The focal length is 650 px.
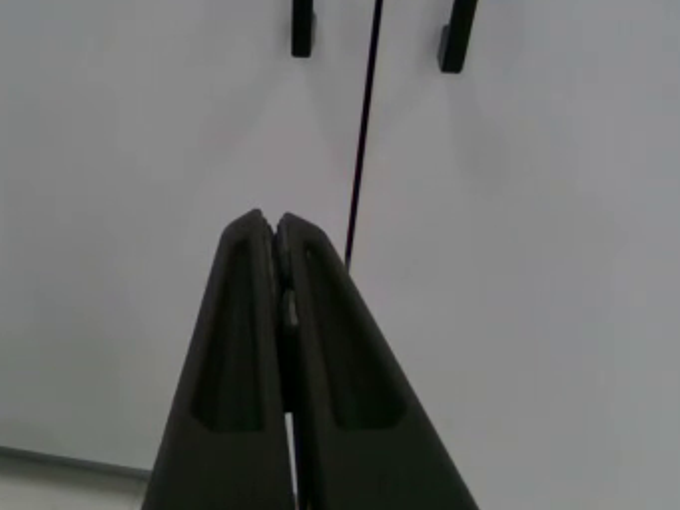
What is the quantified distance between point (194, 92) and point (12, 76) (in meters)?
0.117

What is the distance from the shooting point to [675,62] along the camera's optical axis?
13.86 inches

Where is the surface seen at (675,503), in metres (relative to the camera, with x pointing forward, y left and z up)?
(0.593, -0.273, -0.206)

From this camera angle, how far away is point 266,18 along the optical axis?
34.8cm

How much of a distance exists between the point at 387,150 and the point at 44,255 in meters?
0.270

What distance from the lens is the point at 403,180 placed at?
404 millimetres

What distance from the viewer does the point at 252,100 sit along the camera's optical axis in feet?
1.240

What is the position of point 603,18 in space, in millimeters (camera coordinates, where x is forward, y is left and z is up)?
(339, -125, 114)

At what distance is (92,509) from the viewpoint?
27.82 inches

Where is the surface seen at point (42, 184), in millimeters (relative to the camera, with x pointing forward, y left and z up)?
(426, 206, 49)

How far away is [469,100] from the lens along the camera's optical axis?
1.212ft

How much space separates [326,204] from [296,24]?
0.407ft

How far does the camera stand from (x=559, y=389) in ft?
1.683

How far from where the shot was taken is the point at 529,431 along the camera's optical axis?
1.793ft

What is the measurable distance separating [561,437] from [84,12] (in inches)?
18.30

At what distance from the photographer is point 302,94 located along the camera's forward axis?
37.4 centimetres

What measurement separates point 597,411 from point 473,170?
238mm

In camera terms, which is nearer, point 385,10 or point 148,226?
point 385,10

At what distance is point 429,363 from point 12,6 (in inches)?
14.62

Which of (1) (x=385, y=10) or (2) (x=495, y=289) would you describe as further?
(2) (x=495, y=289)
